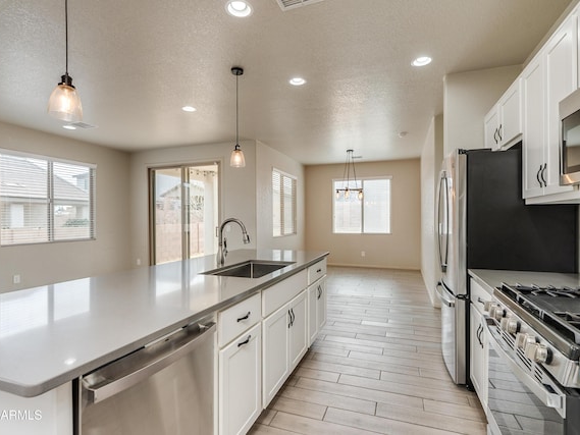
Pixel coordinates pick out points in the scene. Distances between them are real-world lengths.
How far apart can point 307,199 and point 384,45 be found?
19.5ft

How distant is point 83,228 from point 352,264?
599cm

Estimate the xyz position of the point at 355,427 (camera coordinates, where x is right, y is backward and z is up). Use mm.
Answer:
(411, -1885, -1320)

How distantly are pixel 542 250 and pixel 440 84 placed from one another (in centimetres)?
195

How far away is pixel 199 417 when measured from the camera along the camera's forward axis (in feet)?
4.31

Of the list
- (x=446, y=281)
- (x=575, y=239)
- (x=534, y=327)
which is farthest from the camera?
(x=446, y=281)

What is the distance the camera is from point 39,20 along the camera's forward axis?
6.99 feet

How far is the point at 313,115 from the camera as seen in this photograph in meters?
4.16

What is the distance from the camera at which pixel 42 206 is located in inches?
196

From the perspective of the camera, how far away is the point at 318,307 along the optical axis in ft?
9.86

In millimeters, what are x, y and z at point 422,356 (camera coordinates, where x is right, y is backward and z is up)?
(1253, -2824, -1310)

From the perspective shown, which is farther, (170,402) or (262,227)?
(262,227)

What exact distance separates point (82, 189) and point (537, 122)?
6.56 metres

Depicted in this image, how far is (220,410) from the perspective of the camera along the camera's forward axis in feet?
4.75

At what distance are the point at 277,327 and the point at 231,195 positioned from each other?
3.90m

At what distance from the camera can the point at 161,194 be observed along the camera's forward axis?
6.34 meters

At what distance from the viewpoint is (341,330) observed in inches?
137

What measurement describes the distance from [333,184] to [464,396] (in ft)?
20.6

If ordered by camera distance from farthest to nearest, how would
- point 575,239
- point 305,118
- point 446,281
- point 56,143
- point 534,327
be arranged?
point 56,143 → point 305,118 → point 446,281 → point 575,239 → point 534,327

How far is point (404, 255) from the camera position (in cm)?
740

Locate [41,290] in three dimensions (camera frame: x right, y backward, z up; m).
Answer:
(-1.33, -1.63, -0.39)

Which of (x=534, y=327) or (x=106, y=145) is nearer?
(x=534, y=327)
